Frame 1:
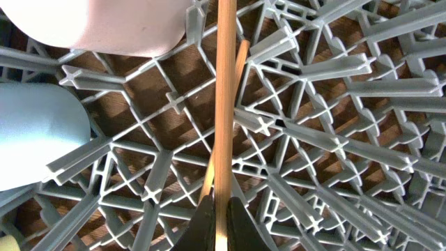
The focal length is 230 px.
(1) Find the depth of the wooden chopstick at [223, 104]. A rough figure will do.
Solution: 4 inches.
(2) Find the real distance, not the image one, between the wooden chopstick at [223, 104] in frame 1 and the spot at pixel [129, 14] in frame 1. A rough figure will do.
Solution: 3 inches.
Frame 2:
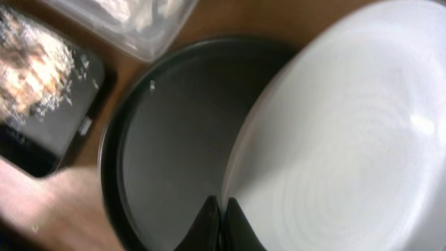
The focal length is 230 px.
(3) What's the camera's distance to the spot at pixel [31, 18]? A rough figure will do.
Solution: 14 inches.
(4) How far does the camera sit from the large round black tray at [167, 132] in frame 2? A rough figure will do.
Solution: 13 inches.
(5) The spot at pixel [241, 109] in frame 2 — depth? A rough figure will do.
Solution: 13 inches.
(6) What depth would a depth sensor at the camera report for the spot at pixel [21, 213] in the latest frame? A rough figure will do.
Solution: 14 inches.
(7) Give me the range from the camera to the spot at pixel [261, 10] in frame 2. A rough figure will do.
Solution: 13 inches.
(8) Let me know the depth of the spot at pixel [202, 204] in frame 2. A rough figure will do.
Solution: 13 inches.
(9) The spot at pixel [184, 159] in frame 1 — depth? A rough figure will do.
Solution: 8 inches.
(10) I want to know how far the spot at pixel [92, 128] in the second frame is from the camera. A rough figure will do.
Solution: 13 inches.
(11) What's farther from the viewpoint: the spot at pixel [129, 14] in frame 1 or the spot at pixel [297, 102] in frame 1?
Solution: The spot at pixel [297, 102] in frame 1.
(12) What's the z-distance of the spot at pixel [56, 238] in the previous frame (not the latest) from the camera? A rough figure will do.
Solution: 6 inches.
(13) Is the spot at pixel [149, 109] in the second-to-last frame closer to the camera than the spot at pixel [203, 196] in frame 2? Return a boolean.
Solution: True
